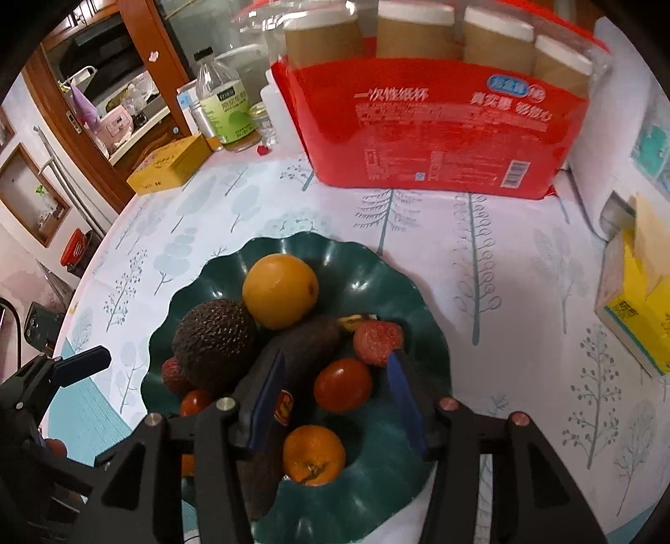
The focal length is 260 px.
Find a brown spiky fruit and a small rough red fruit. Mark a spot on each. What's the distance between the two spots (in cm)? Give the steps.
Brown spiky fruit: pixel (212, 344), depth ≈ 13.5 cm
Small rough red fruit: pixel (375, 339), depth ≈ 14.9 cm
Difference in the image plane ≈ 9.6 cm
Depth difference = 14.9 - 13.5 = 1.4 cm
Total distance = √(difference in the image plane² + depth difference²) = √(9.6² + 1.4²) = 9.7 cm
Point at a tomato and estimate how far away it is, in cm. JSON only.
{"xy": [343, 386], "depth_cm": 14.0}
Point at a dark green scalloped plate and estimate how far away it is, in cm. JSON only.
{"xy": [385, 475], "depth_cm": 12.3}
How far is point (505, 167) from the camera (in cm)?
18.4
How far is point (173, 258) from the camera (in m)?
0.268
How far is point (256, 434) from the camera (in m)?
0.068
